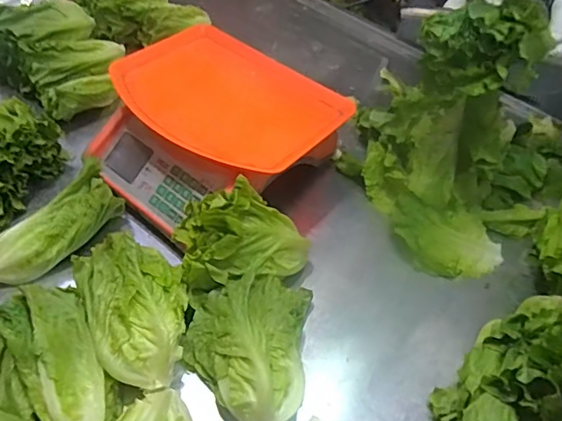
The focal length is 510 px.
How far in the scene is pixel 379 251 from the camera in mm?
707

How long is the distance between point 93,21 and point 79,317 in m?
0.626

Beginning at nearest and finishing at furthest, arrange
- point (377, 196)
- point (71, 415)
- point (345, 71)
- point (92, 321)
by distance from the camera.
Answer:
point (71, 415), point (92, 321), point (377, 196), point (345, 71)

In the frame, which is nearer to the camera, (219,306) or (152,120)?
(219,306)

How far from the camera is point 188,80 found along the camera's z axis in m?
0.721

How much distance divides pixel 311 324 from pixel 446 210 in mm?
263

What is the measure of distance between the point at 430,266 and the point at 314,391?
23.3 cm

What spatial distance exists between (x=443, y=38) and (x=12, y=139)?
535 millimetres

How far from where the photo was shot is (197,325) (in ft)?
1.806

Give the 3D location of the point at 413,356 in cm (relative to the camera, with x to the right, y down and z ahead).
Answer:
(15.2, 16.8, 59.4)

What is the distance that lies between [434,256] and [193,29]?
491 millimetres

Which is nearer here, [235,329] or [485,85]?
[235,329]

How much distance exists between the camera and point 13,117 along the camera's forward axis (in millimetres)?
663

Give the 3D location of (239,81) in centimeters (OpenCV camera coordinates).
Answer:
(-6.1, -18.8, 73.9)

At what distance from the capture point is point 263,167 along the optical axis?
0.632 meters

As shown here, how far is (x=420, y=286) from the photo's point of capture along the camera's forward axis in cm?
67.5

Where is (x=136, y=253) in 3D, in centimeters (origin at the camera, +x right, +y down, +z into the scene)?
(-15.5, 4.6, 54.1)

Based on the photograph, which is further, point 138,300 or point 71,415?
point 138,300

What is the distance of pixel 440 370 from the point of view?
1.904 ft

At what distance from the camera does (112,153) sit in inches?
27.39

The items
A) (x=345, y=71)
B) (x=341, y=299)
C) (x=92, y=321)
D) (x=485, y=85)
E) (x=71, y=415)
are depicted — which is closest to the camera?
(x=71, y=415)

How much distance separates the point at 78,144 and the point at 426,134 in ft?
1.738

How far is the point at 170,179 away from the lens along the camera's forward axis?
0.661m
